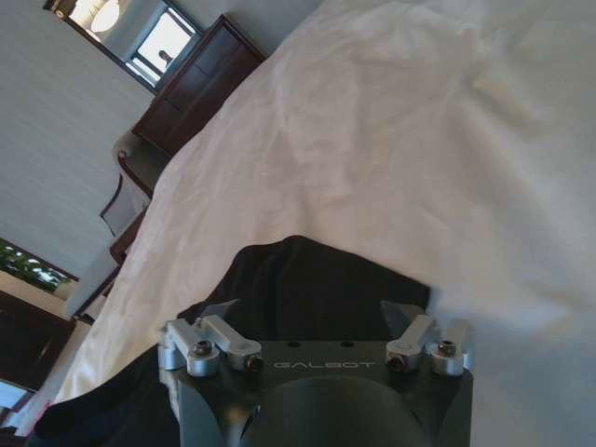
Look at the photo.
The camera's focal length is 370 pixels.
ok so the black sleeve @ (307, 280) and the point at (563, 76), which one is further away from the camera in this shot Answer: The black sleeve @ (307, 280).
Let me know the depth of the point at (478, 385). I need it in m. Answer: 0.17 metres.
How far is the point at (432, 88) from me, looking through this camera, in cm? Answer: 35 centimetres.
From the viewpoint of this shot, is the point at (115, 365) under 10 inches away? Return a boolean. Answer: False
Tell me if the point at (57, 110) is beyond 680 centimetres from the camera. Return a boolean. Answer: False
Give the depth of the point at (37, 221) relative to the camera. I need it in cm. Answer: 370 centimetres.
